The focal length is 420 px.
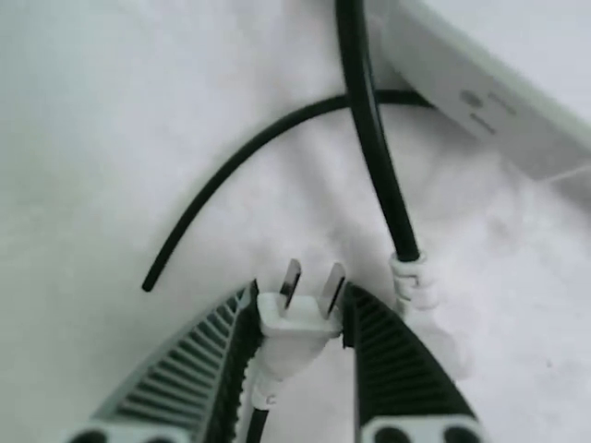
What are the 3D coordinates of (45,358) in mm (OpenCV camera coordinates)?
(-90, 53, 157)

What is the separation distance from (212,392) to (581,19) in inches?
4.23

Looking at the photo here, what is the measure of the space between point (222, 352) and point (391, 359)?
39 mm

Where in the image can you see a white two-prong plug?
[297,324]

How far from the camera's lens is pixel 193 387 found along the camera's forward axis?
0.293 ft

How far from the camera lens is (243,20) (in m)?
0.118

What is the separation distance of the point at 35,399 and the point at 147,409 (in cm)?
11.1

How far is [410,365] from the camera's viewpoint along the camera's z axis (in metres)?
0.093

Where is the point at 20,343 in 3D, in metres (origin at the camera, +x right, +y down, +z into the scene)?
(-0.098, 0.047, 0.155)

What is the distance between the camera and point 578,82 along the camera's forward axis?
0.086m

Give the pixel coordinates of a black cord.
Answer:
[373, 138]

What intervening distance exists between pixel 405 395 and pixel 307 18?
98 millimetres

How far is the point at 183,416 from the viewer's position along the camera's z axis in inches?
3.25

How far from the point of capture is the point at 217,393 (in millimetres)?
89

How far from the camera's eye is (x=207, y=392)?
8.9cm

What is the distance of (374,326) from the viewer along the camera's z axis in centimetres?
10.7

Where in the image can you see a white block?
(488, 88)
